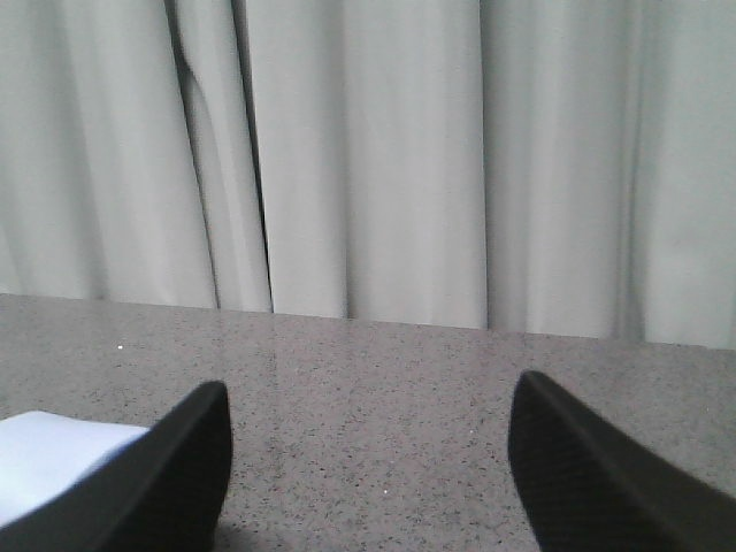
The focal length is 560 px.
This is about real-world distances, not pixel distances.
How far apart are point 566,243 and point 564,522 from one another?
0.55 metres

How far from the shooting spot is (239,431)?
46.5cm

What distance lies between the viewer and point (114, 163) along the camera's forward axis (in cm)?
71.8

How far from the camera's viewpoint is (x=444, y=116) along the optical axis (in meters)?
0.59

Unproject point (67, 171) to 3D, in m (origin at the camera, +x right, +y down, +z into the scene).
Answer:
(-0.388, -0.117, 0.722)

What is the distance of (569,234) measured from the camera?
1.977 feet

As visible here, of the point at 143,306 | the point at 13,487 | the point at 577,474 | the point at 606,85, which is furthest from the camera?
the point at 143,306

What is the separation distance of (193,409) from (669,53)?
582 mm

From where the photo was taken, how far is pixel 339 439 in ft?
1.48

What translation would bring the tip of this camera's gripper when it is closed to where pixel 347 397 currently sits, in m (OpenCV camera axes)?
(-0.023, 0.089, 0.394)

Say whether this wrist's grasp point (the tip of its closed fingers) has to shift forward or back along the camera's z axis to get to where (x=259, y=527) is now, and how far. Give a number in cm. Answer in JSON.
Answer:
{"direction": "forward", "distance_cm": 24.7}

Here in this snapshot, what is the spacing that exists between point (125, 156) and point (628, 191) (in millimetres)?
585

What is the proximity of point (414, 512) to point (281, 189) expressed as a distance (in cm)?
39.4

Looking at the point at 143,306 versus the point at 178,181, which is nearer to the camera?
the point at 178,181

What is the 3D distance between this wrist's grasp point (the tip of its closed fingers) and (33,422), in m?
0.28

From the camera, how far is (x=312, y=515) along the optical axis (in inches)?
14.65

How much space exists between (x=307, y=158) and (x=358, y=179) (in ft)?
0.21

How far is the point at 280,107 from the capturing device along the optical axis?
24.34 inches

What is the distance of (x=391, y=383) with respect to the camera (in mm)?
534

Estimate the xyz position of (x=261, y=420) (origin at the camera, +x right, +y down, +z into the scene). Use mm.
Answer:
(-94, 133, 479)

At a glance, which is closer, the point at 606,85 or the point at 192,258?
the point at 606,85

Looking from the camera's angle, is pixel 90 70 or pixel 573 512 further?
pixel 90 70

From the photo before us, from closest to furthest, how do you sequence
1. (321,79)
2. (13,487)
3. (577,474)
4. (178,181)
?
(577,474), (13,487), (321,79), (178,181)

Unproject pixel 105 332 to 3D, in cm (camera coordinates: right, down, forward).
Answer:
(-30.8, 8.0, 65.4)

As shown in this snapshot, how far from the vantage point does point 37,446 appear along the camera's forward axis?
0.29 m

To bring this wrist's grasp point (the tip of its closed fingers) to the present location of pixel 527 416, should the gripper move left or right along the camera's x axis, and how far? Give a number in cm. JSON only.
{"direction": "right", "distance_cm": 2.8}

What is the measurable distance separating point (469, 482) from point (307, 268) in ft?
1.13
